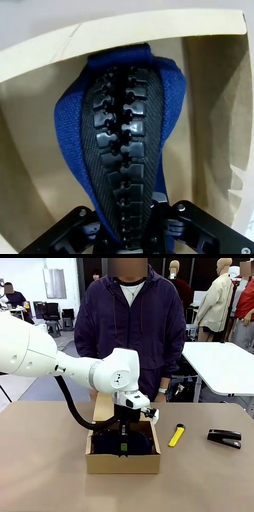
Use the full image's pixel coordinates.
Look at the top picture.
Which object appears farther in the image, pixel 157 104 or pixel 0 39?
pixel 0 39

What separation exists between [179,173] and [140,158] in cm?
15.8

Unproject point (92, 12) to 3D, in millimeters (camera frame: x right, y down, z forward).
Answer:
(-29, -95, 139)

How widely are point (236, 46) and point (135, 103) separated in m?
0.078

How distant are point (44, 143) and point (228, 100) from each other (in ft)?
0.530

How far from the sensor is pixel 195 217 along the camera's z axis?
9.1 centimetres

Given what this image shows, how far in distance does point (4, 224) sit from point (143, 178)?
0.389 feet

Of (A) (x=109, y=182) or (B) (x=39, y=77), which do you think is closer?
(A) (x=109, y=182)

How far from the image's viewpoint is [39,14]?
13.1 cm

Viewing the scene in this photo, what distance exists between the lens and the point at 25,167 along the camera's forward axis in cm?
17.6

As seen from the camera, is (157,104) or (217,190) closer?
(157,104)

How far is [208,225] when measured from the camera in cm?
8.3

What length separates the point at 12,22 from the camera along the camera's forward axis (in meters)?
0.128

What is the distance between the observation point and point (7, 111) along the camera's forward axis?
0.504 ft

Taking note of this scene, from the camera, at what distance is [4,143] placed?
0.150 metres

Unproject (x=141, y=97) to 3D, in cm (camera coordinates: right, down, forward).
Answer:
(0.5, -1.1, 7.1)

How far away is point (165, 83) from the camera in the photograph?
0.249 feet
